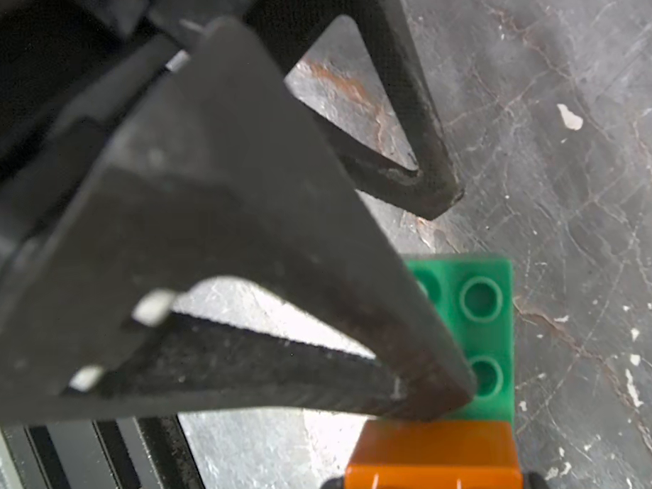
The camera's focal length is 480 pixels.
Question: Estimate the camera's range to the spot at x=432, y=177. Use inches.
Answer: 5.4 in

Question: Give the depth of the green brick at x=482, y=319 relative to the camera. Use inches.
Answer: 4.0 in

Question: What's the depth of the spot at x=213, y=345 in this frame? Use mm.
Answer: 92 mm

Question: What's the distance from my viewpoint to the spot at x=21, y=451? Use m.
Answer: 0.235 m

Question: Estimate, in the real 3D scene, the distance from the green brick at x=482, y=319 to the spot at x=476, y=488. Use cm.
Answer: 3.3 cm

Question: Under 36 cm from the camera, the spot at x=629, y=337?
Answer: Yep

